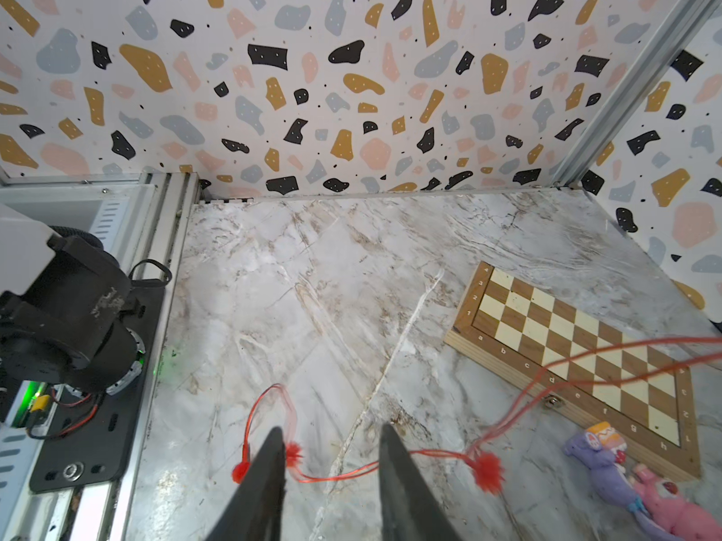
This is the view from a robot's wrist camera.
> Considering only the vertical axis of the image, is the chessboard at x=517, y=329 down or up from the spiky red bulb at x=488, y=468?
Up
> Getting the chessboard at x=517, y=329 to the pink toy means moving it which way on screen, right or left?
Right
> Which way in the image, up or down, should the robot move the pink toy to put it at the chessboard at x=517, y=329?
Up
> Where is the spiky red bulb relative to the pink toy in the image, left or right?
Left
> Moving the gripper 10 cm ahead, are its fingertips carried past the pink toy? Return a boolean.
True
